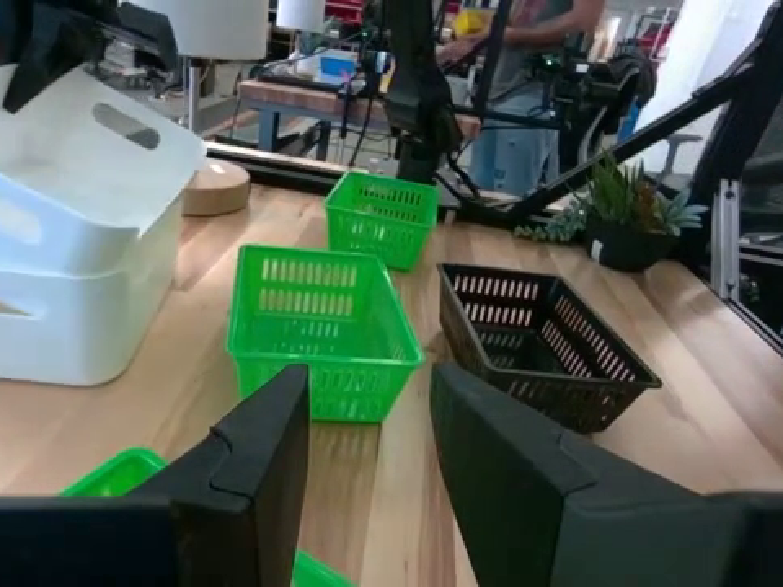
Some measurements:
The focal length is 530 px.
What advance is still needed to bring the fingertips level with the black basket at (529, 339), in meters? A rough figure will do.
0.32 m more.

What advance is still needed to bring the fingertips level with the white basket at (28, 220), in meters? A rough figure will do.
0.19 m more.

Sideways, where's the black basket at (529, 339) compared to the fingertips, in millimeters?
Should be 164 mm to the right.

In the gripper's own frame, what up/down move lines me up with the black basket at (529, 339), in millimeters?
The gripper should go 137 mm down.

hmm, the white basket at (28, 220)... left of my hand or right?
For the white basket at (28, 220), it's left.

